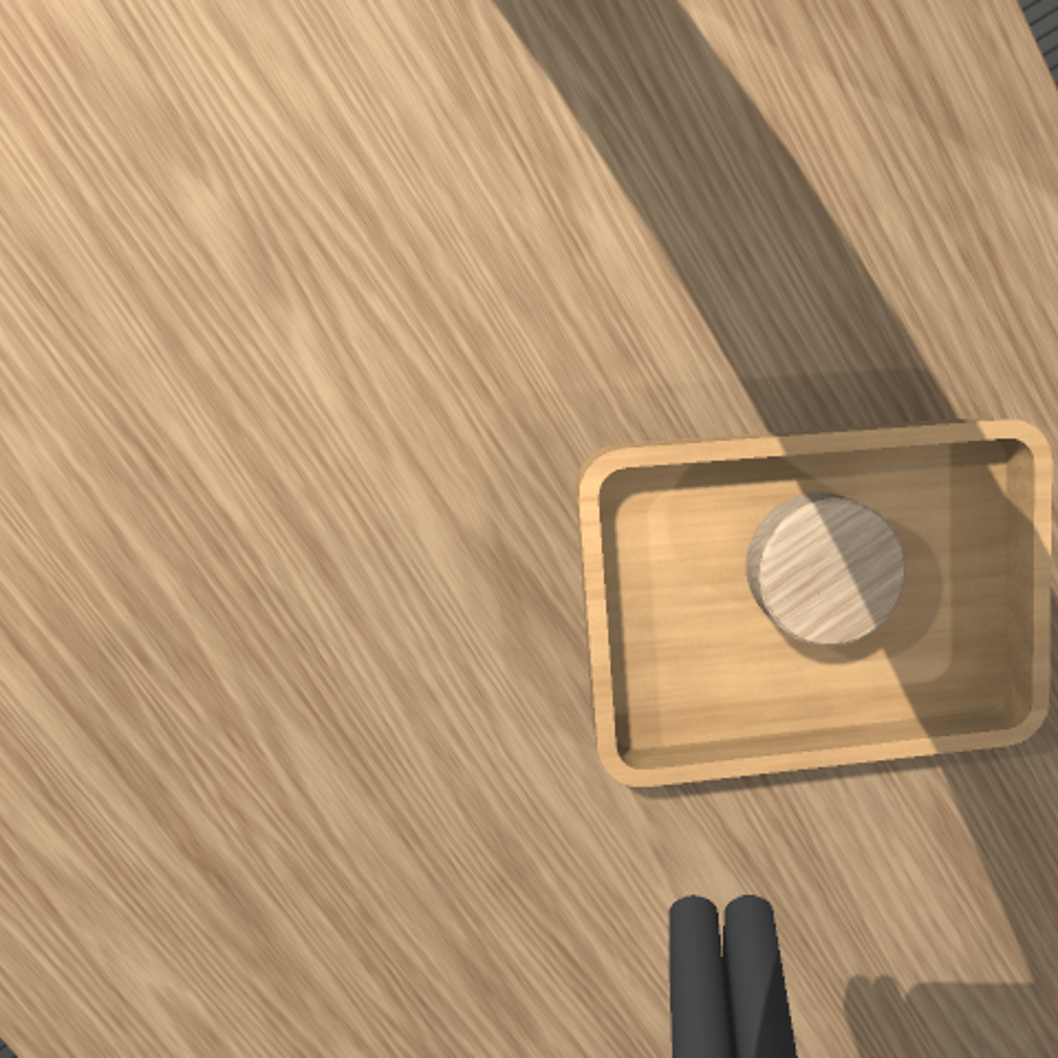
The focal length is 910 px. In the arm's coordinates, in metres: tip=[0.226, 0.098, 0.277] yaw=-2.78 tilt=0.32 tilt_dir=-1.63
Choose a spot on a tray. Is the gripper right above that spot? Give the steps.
Tray: at (776, 688)
Where the gripper would land: (606, 622)
Error right in the picture ≈ 0.065 m
Error up in the picture ≈ -0.034 m
Picture right, in the arm's axes = (cos(yaw), sin(yaw)) = (cos(-2.78), sin(-2.78)) = (-0.935, -0.354)
Picture up, in the arm's axes = (-sin(yaw), cos(yaw)) = (0.354, -0.935)
Move = error right × picture right + error up × picture up = 0.065 × (-0.935, -0.354) + (-0.034) × (0.354, -0.935) = (-0.073, 0.009) m
New position = tip + move = (0.226, 0.098) + (-0.073, 0.009) = (0.153, 0.107) m
Distance to move = √((-0.073)² + 0.009²) = 0.074 m
Lined up (within 0.02 m)? 0.074 ≥ 0.02, so no
